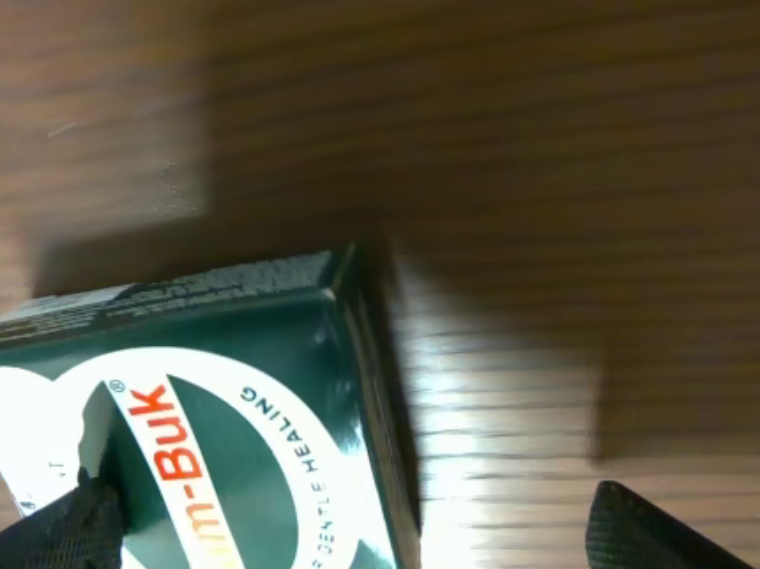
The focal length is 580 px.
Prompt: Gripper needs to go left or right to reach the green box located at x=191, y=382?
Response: left

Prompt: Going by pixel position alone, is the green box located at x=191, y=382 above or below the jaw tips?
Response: above

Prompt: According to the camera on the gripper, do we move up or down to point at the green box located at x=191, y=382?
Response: up

